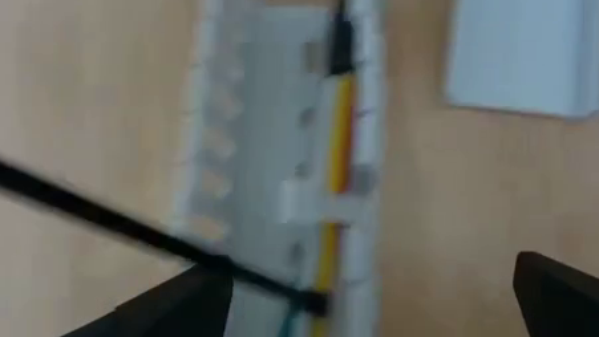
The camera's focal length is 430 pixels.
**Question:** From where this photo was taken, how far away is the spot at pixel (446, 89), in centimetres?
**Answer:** 15.4 centimetres

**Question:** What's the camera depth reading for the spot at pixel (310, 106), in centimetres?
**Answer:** 16.1 centimetres

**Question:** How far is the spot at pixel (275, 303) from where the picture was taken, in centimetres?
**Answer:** 14.2 centimetres

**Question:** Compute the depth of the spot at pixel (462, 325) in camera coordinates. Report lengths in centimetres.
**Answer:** 13.2 centimetres

